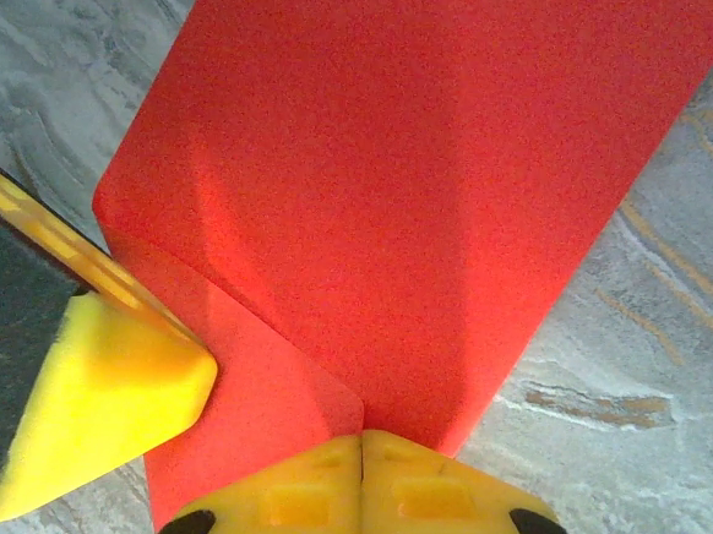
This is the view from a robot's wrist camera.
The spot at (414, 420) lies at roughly 9.2 centimetres from the camera.
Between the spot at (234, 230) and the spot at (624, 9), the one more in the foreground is the spot at (624, 9).
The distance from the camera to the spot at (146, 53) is 11.1 centimetres.
